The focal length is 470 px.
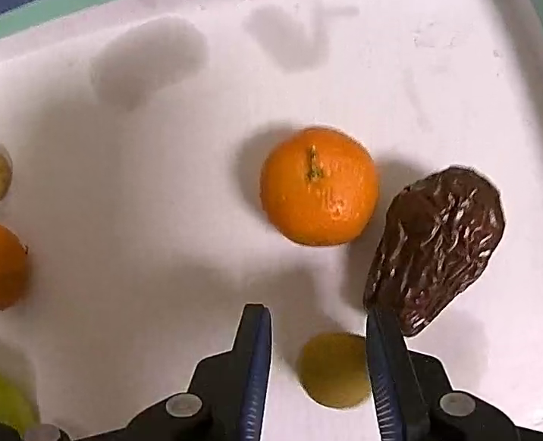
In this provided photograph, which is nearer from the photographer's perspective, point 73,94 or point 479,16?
point 479,16

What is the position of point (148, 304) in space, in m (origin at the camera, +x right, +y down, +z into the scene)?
(-0.047, 0.032, 0.171)

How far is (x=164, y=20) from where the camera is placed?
0.207m

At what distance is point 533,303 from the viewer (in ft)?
0.474

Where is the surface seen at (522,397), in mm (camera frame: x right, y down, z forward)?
(86, 63, 137)

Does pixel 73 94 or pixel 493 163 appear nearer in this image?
pixel 493 163

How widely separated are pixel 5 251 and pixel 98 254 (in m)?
0.039

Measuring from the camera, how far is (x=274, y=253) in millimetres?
167

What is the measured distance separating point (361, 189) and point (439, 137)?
5.1 centimetres

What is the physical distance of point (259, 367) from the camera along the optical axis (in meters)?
0.096

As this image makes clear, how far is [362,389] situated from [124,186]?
0.121m

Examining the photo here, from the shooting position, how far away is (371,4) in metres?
0.190

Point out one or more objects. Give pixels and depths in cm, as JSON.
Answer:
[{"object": "wrinkled brown fruit", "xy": [438, 247], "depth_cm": 12.8}, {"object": "small yellow-green fruit", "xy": [336, 372], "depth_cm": 12.7}]

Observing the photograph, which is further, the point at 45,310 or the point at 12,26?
the point at 12,26

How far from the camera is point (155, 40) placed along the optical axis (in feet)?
0.671

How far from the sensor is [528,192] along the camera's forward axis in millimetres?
155

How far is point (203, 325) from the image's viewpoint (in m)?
0.165

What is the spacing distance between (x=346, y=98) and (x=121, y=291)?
11.7 centimetres
